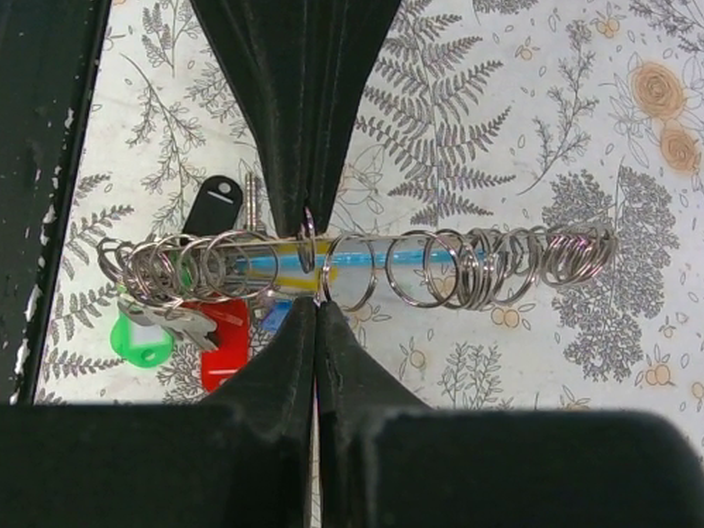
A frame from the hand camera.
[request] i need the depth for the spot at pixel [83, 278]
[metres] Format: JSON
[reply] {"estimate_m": 0.249}
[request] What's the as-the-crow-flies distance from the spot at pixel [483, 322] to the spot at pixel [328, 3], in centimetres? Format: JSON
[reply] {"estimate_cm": 21.8}
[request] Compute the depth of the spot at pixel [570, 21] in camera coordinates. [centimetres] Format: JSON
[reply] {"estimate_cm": 35.0}
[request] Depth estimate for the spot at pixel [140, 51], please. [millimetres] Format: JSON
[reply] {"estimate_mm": 276}
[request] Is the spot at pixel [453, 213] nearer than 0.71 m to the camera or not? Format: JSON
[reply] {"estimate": true}
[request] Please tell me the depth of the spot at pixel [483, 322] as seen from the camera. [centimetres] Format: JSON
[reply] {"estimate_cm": 29.6}
